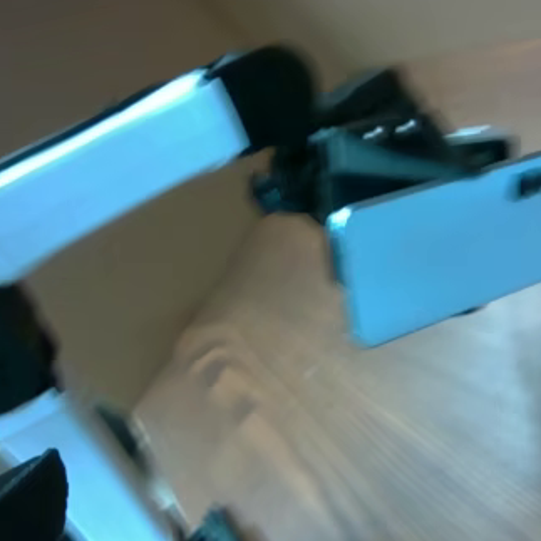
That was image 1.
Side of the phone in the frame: right.
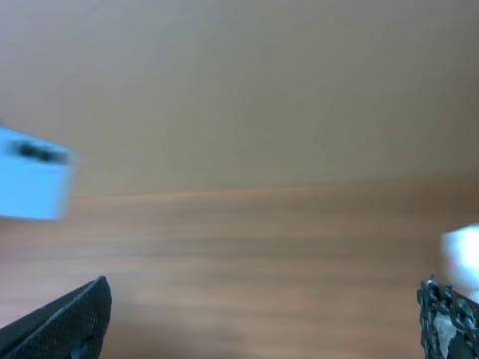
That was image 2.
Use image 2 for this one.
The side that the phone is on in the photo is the left.
